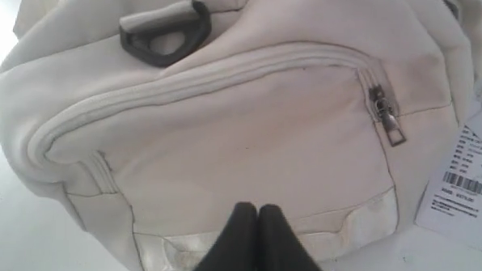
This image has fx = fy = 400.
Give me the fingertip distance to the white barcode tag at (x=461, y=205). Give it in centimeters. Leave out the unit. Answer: 22.6
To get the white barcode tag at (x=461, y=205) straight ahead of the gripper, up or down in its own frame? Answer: down
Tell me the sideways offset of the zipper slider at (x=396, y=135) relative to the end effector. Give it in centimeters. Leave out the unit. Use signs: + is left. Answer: -8.4
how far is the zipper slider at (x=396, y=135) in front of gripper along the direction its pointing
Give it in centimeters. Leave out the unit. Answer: 11.8
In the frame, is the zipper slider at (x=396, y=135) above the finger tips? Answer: yes
